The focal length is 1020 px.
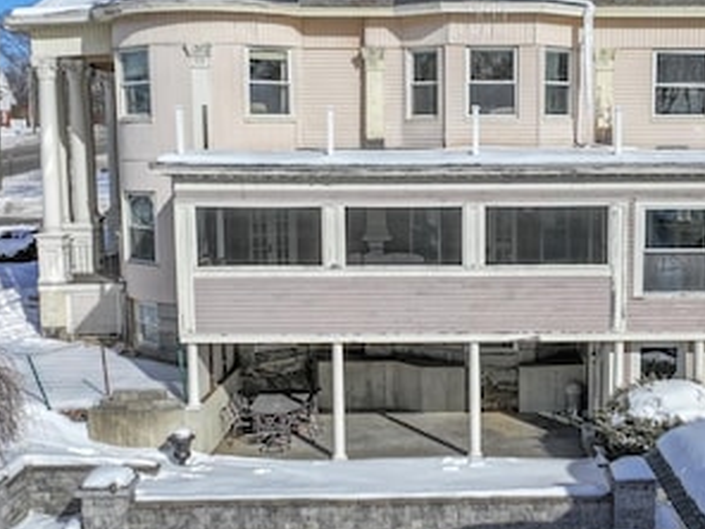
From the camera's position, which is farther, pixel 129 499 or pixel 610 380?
pixel 610 380

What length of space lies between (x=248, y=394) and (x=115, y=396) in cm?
350

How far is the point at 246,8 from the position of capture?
20495 millimetres

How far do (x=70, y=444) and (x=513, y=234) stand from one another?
26.2 feet

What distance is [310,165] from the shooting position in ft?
55.0

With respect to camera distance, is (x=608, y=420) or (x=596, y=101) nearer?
(x=608, y=420)

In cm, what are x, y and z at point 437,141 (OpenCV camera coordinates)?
(175, -251, 2089)

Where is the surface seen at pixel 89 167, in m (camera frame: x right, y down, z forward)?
(-6.06, -2.23, 24.58)

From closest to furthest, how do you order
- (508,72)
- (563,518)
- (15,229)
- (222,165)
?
(563,518) < (222,165) < (508,72) < (15,229)

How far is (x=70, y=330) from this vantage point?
2325cm

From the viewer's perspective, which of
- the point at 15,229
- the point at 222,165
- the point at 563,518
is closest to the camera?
the point at 563,518

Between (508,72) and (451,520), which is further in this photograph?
(508,72)

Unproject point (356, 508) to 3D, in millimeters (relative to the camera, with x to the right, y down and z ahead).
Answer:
(57, 3361, 14007)

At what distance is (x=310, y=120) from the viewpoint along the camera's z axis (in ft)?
71.8

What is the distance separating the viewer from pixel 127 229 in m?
21.4

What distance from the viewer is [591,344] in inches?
737

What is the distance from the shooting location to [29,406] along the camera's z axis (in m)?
17.9

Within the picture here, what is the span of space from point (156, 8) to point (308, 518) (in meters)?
10.8

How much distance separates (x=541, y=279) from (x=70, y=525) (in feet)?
27.0

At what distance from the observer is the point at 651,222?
55.2ft

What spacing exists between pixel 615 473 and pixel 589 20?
10535 mm

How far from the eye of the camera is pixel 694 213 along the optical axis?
16774mm

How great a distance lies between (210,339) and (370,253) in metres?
3.06
